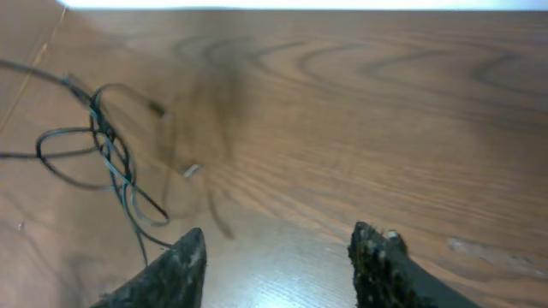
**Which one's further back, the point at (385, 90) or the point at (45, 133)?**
the point at (45, 133)

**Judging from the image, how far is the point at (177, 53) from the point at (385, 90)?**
roughly 41.8 cm

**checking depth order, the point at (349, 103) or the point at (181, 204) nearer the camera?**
the point at (349, 103)

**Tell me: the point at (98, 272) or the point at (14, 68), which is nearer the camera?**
the point at (98, 272)

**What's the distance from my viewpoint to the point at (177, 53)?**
roughly 57.5 cm

